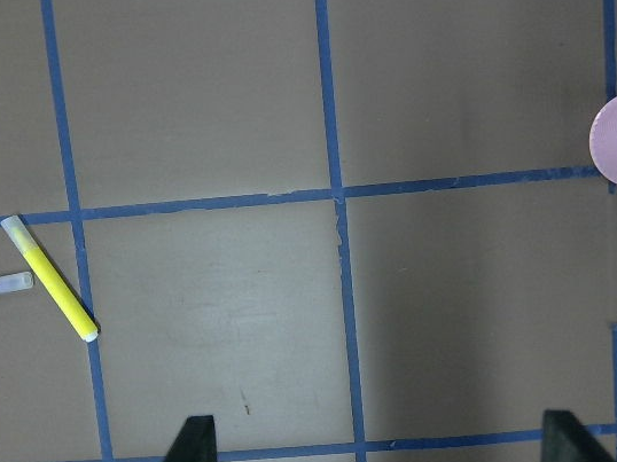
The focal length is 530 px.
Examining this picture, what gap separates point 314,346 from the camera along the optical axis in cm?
49.0

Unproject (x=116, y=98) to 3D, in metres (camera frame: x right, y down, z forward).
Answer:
(-0.170, -0.118, 0.482)

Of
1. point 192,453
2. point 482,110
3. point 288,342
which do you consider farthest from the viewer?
point 288,342

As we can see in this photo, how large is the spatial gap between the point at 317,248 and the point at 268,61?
0.170 meters

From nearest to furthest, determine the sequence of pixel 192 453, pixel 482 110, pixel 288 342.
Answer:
pixel 192 453 < pixel 482 110 < pixel 288 342

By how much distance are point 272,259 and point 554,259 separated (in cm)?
25.3

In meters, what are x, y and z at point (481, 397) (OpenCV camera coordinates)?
(0.159, 0.153, 0.483)

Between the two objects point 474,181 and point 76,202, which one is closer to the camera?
point 474,181

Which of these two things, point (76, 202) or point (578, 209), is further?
point (76, 202)

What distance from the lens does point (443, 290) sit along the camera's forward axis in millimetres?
476

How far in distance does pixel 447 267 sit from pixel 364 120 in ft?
0.495

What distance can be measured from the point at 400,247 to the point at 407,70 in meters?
0.155

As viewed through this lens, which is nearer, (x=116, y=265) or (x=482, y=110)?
(x=482, y=110)

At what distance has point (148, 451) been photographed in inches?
20.20

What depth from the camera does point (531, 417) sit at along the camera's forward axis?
1.578 ft

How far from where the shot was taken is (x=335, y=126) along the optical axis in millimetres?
469

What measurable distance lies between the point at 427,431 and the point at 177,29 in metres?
0.428

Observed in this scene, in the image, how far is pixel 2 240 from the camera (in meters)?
0.503

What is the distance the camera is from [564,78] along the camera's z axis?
0.449 m

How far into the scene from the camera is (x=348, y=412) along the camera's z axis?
19.45 inches

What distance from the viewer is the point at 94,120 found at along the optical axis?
486mm

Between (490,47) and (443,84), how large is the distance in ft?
0.165

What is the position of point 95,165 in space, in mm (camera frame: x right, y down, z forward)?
(-191, -59, 489)
